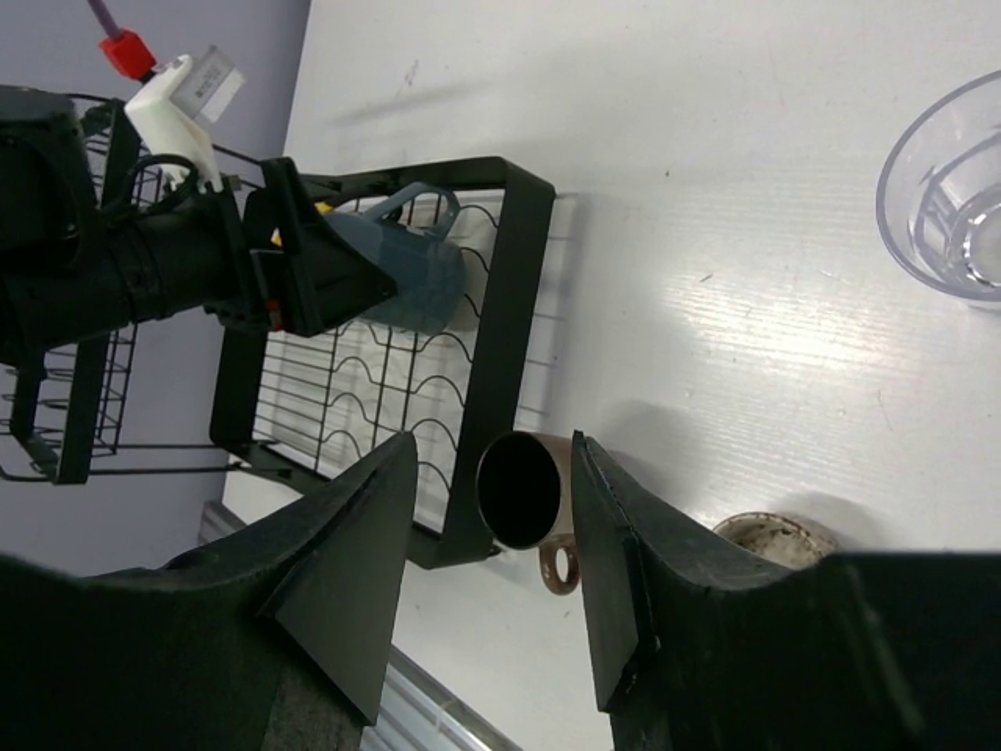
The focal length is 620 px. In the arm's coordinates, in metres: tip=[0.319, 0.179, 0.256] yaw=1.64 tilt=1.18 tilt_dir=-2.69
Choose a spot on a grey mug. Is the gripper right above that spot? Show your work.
Grey mug: pixel (426, 265)
Where the gripper would land: (817, 460)
Gap right in the picture ~ -0.243 m
Gap up in the picture ~ 0.147 m
Picture right, in the arm's axes = (cos(yaw), sin(yaw)) = (cos(1.64), sin(1.64)) = (-0.069, 0.998)
Picture up, in the arm's axes = (-sin(yaw), cos(yaw)) = (-0.998, -0.069)
Move = gap right * picture right + gap up * picture up = -0.243 * (-0.069, 0.998) + 0.147 * (-0.998, -0.069) = (-0.130, -0.253) m
Goal = tip + move = (0.319, 0.179) + (-0.130, -0.253) = (0.189, -0.074) m
Length of the move = sqrt((-0.130)**2 + (-0.253)**2) = 0.284 m
Lined up (within 0.02 m)? 0.284 >= 0.02, so no
